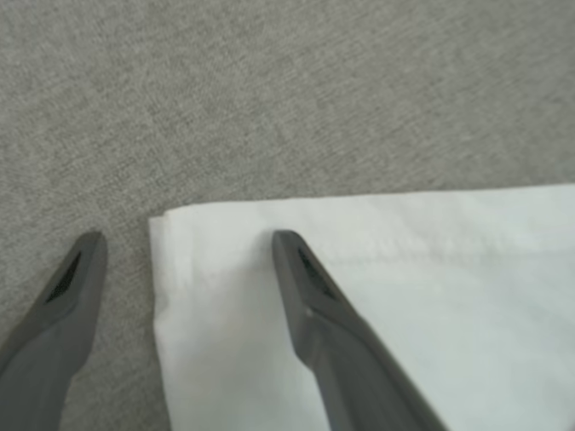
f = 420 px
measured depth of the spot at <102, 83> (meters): 0.095
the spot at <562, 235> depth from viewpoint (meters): 0.137
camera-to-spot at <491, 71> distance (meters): 0.138
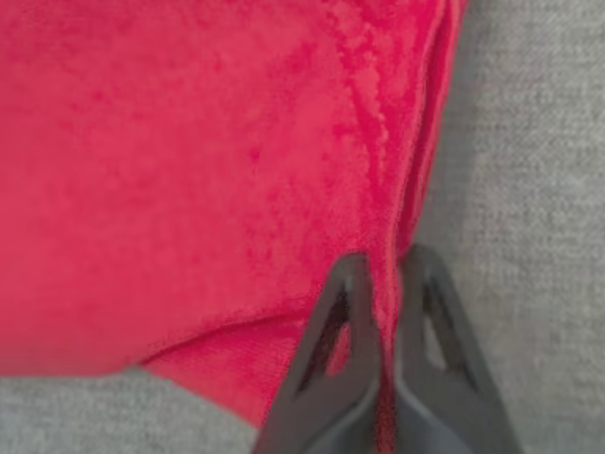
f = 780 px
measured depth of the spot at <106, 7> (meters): 0.130
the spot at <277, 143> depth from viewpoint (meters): 0.124
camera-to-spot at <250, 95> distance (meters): 0.127
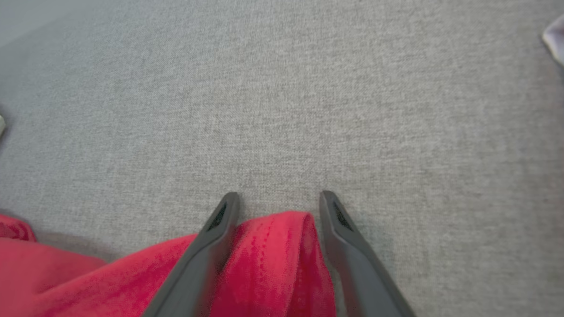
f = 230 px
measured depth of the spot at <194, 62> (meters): 0.138
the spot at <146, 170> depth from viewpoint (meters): 0.117
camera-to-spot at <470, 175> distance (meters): 0.080
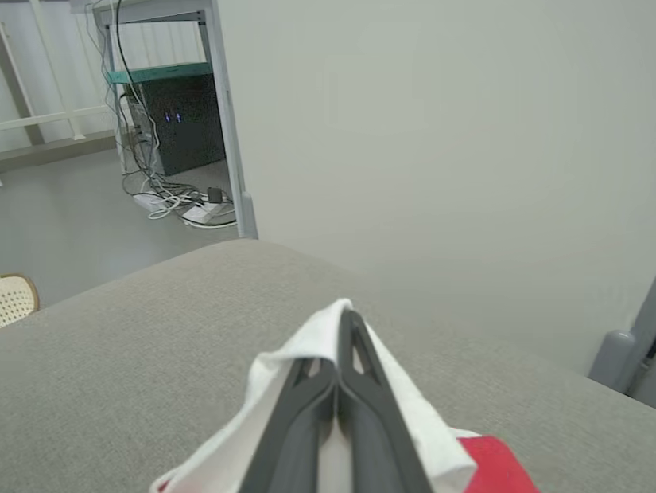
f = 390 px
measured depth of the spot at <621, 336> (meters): 0.553
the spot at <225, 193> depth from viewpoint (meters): 1.699
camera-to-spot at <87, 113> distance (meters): 2.505
